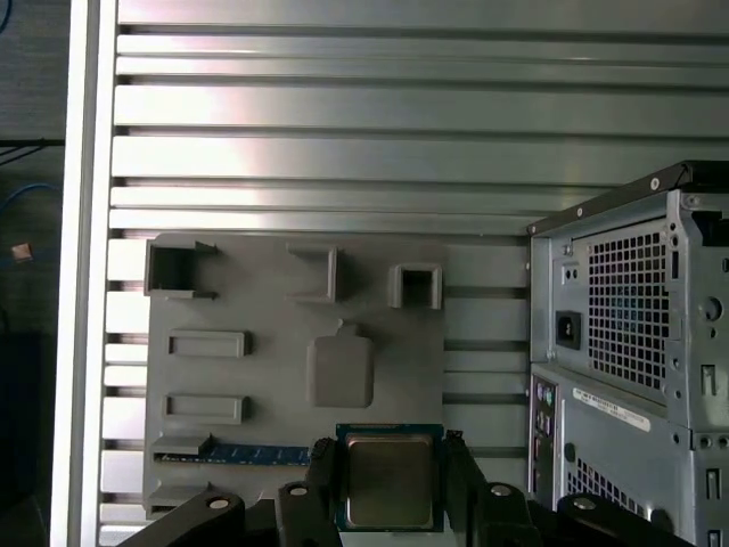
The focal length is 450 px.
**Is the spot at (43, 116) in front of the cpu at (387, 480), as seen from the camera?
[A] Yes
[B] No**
[B]

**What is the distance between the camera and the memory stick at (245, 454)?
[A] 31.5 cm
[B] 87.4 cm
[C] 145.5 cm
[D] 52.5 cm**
[A]

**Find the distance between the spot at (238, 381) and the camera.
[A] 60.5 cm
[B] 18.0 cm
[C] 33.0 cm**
[C]

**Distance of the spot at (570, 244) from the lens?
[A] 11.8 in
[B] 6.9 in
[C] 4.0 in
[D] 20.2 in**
[A]

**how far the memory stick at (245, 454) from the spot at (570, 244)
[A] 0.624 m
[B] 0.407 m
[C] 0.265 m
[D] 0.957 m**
[C]

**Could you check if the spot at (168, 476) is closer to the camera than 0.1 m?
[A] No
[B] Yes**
[A]

